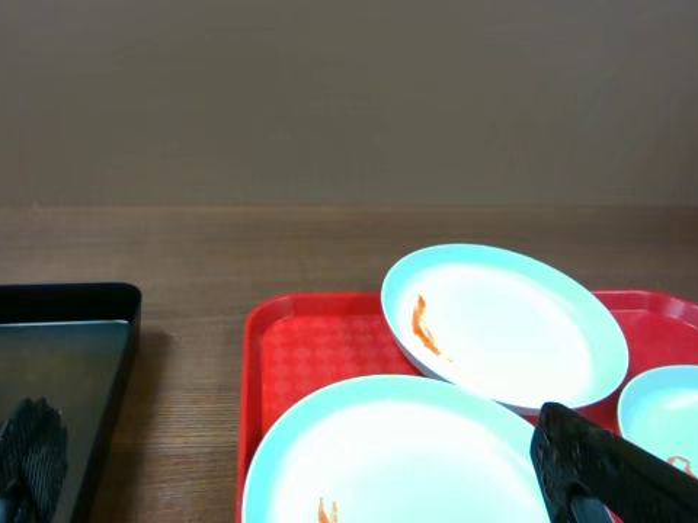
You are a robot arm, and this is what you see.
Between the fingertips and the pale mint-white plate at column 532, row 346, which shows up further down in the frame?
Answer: the fingertips
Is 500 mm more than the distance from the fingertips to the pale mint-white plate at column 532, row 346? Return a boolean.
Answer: true
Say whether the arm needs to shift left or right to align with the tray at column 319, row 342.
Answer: right
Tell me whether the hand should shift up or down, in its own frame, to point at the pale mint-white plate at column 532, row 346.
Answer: down
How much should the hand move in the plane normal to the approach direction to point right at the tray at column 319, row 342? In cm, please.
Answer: right: 1.6 cm and down: 15.1 cm
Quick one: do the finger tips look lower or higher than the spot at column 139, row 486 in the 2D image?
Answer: higher
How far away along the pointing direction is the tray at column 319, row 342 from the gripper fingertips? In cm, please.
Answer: 24.1 cm
